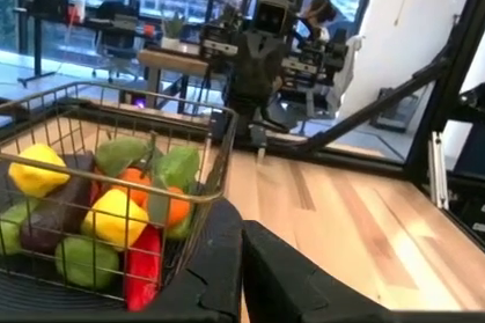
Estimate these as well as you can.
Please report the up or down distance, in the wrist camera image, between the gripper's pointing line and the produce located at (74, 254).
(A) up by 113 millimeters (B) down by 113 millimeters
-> B
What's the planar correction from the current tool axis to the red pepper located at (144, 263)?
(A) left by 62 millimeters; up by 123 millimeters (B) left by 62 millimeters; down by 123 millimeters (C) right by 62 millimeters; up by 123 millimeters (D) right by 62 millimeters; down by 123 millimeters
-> B
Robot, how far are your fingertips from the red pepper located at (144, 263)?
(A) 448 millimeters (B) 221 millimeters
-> B
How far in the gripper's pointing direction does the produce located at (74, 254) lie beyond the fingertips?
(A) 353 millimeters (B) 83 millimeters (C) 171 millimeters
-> C
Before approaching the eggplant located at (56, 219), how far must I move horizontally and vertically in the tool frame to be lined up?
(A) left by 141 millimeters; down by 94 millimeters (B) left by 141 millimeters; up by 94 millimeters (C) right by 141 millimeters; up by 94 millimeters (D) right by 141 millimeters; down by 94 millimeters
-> A
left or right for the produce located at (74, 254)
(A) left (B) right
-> A
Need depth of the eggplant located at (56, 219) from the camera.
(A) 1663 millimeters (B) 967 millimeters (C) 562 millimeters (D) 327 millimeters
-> D
